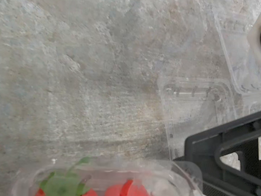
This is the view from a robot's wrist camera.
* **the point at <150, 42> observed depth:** 24.1 cm
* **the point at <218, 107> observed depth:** 27.3 cm
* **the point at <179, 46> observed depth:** 25.9 cm
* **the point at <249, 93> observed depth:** 30.8 cm
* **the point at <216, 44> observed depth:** 29.1 cm
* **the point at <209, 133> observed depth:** 10.3 cm
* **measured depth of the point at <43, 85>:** 18.5 cm
